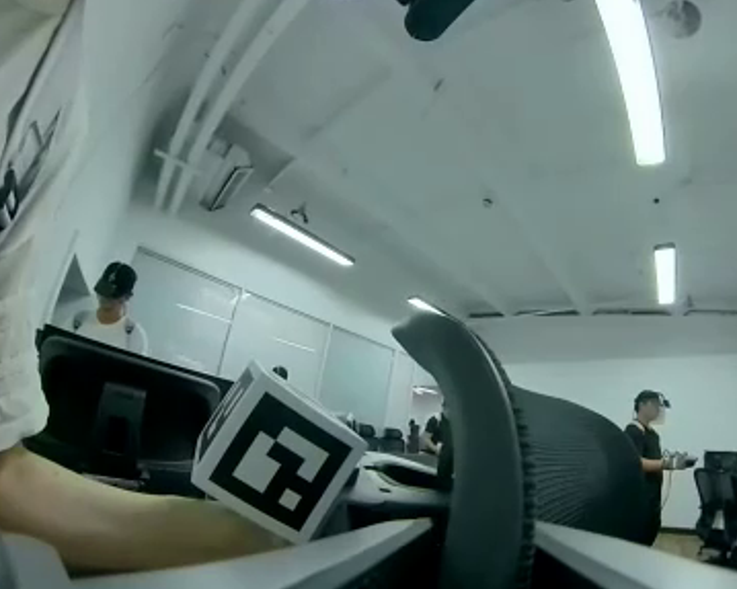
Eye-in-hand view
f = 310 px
the spot at pixel [540, 154] distance from lens ... 2.2 m
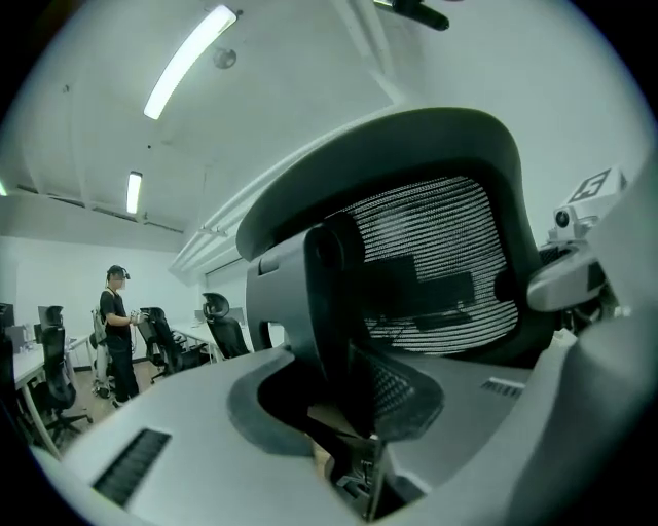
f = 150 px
the spot at pixel [191, 313] distance from lens ... 2.7 m
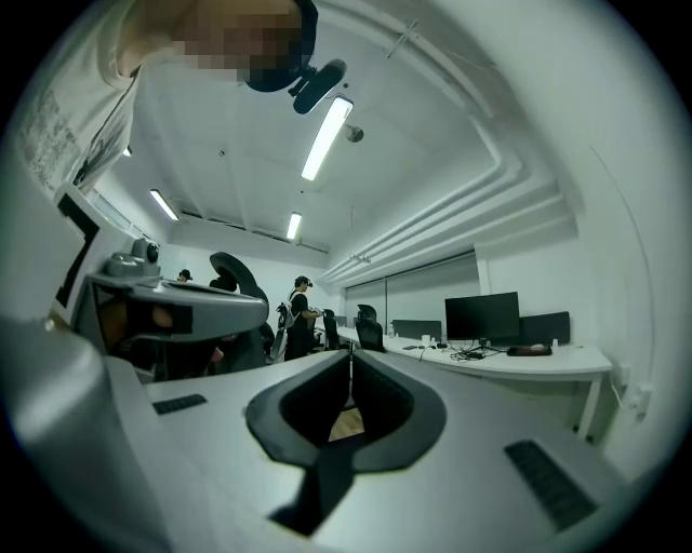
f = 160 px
the spot at pixel [389, 190] distance from lens ... 2.6 m
